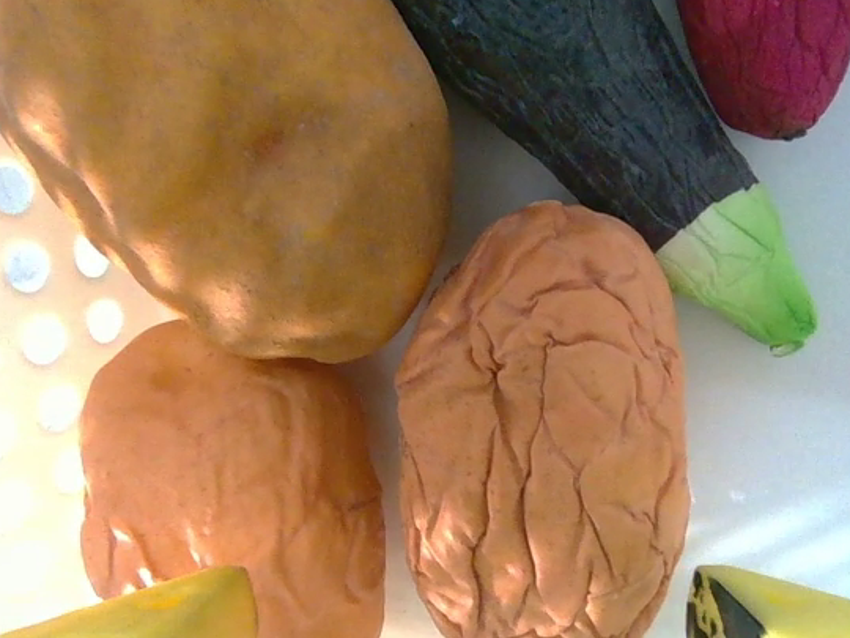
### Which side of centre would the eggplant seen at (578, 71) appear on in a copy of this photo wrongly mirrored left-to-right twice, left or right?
Right

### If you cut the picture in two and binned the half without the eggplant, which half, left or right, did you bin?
Left

